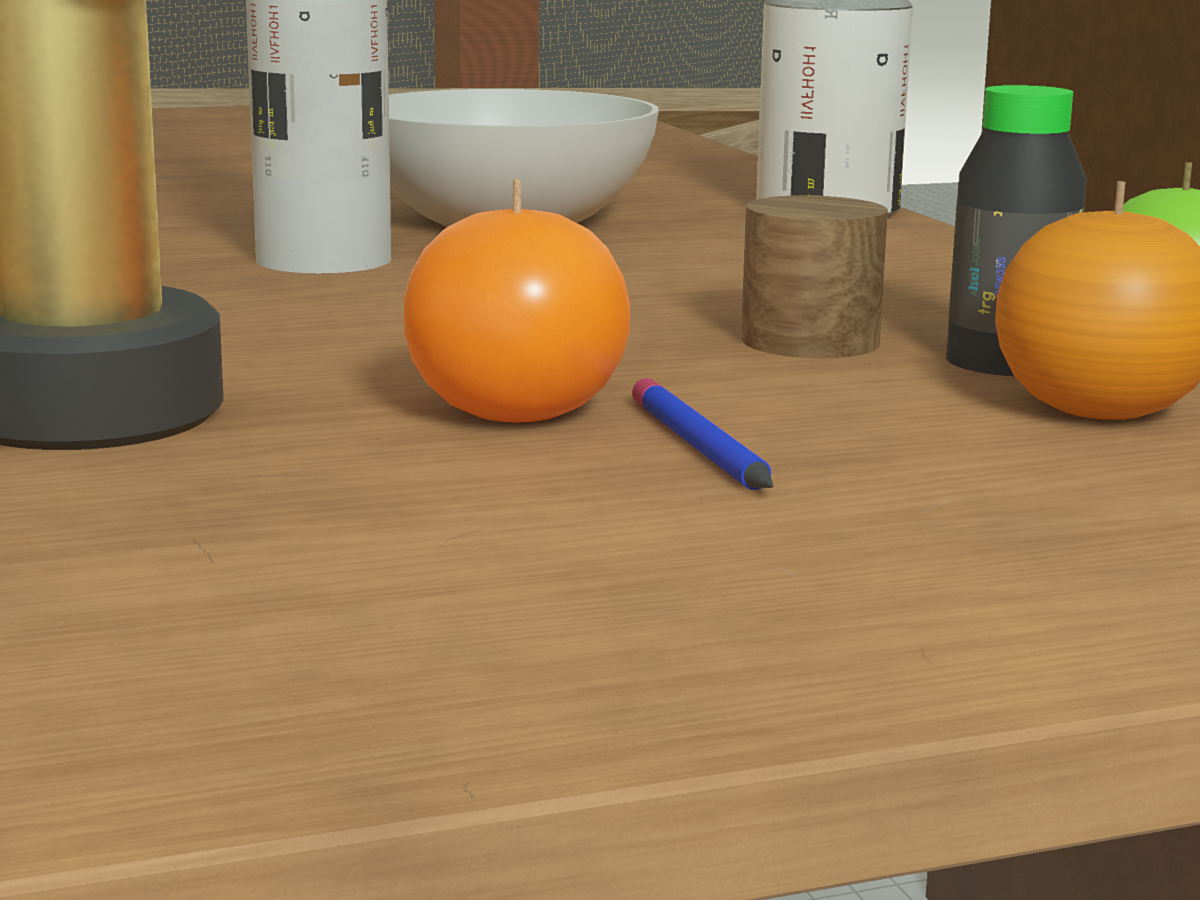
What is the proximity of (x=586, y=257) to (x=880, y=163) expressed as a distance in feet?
1.31

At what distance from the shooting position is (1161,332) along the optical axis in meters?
0.59

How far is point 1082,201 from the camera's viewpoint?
0.67 m

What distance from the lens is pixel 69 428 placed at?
57.4 cm

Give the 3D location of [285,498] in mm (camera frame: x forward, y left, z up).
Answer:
(539, 88, -14)

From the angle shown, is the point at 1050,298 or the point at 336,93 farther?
the point at 336,93

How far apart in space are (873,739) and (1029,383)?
25.2cm

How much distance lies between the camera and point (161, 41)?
3.81 meters

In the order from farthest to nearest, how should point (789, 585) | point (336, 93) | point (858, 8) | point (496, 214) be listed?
point (858, 8) > point (336, 93) > point (496, 214) > point (789, 585)

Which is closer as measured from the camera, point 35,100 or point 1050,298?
point 35,100

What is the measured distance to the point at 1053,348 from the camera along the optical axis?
0.60 meters

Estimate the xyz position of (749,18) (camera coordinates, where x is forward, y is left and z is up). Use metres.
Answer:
(5.508, -0.429, 1.239)

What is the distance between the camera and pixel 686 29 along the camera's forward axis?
5.26 m

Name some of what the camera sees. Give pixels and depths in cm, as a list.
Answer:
- bottle [1007, 209]: 66.4 cm
- pen [703, 435]: 57.8 cm

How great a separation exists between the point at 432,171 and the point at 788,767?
0.55 m

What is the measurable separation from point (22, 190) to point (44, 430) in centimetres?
7.2

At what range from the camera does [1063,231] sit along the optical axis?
24.06 inches

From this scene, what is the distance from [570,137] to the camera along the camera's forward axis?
875 mm
